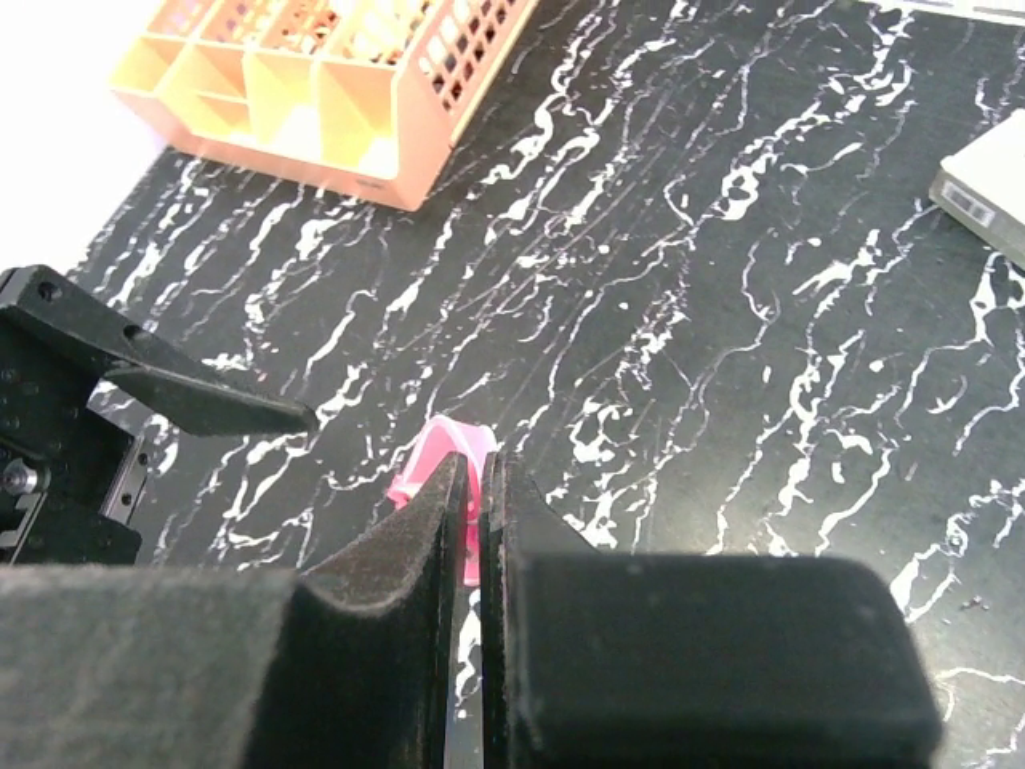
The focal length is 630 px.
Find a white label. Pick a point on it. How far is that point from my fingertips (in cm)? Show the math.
Where the fingertips would meet: at (479, 461), depth: about 14.9 cm
White label: at (969, 207), depth: about 35.9 cm
Ahead = object depth - fingertip depth = 35.9 - 14.9 = 21.0 cm
Right of the fingertips: about 27.1 cm
Down from the fingertips: about -12.2 cm
Distance = sqrt(ahead^2 + right^2 + down^2) = sqrt(21.0^2 + 27.1^2 + (-12.2)^2) = 36.4 cm
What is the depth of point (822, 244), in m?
0.396
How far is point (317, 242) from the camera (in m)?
0.538
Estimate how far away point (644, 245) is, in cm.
43.6
